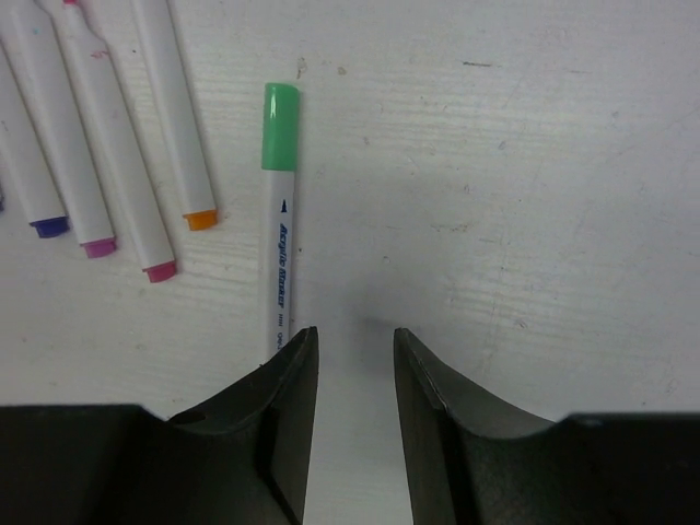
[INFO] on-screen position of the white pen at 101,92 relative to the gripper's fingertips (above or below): above
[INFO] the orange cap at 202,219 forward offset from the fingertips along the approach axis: 3.9cm
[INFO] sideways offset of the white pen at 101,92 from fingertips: left by 9.6cm
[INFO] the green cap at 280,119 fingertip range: 7.8cm
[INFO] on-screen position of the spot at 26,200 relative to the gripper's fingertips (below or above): above
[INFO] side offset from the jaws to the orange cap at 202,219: left by 5.9cm
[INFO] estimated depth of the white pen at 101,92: 16.0cm
